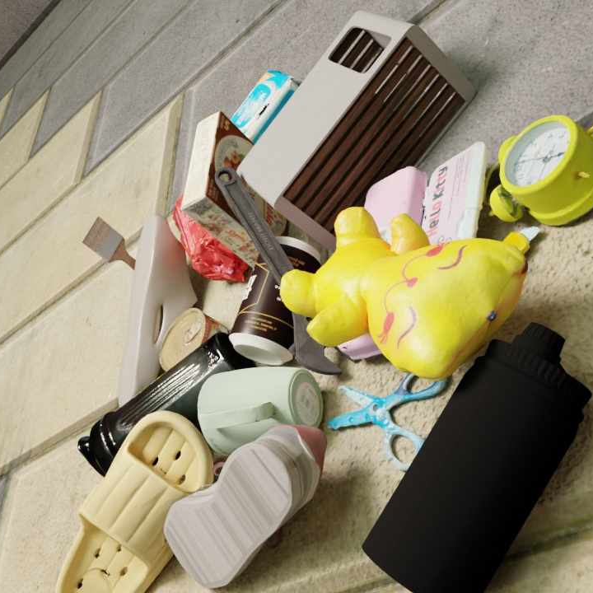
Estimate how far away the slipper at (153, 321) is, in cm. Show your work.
Edges: (153, 215), (127, 401)
Actual size across the line of sight ≈ 25.1 cm
Size in the image = √((153 - 127)² + (401 - 215)²) = 188 px
Focal length ≈ 760 px
Depth = focal length × actual size / size in the image = 760 × 25.1 / 188 = 101.5 cm
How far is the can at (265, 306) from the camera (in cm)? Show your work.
Edges: (294, 237), (257, 365)
Actual size across the line of sight ≈ 14.5 cm
Size in the image = √((294 - 257)² + (365 - 237)²) = 133 px
Depth = focal length × actual size / size in the image = 760 × 14.5 / 133 = 82.9 cm
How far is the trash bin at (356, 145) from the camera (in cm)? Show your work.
Edges: (430, 38), (284, 218)
Actual size across the line of sight ≈ 25.5 cm
Size in the image = √((430 - 284)² + (218 - 38)²) = 232 px
Depth = focal length × actual size / size in the image = 760 × 25.5 / 232 = 83.5 cm
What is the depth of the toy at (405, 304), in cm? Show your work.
Edges: (282, 276), (512, 314)
Actual size across the line of sight ≈ 18.8 cm
Size in the image = √((512 - 282)² + (314 - 276)²) = 233 px
Depth = focal length × actual size / size in the image = 760 × 18.8 / 233 = 61.3 cm
